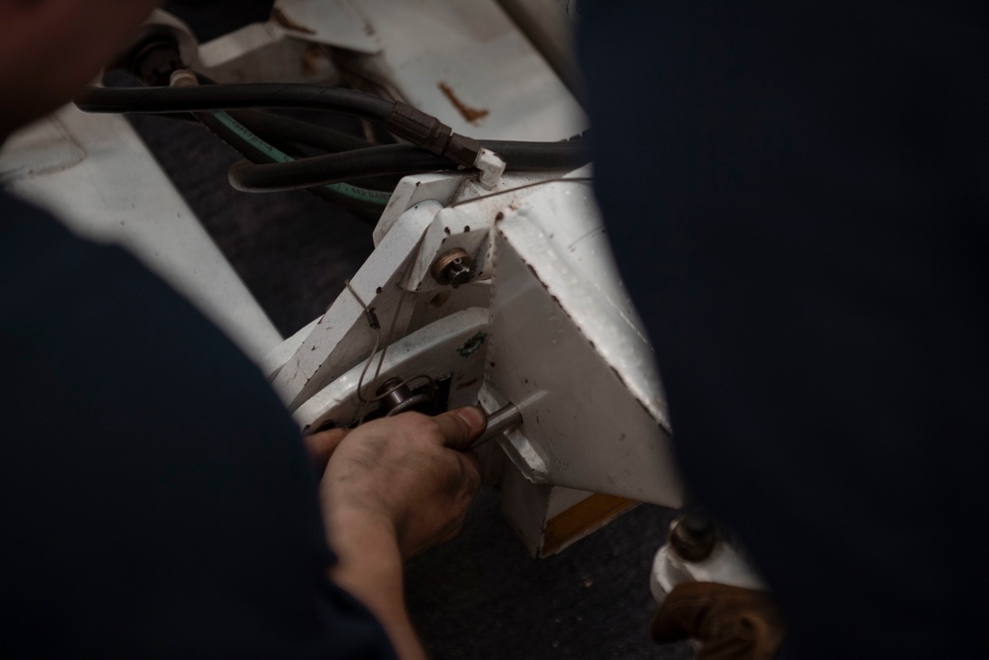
[INFO] true width of the black rubber hose located at column 399, row 163: 0.02 meters
[INFO] the safety wire located at column 383, row 350 camera distance: 1.15 meters
[INFO] camera depth of the black rubber hose located at column 399, row 163: 1.12 meters
[INFO] camera range to the hydraulic line located at column 290, row 98: 1.14 meters
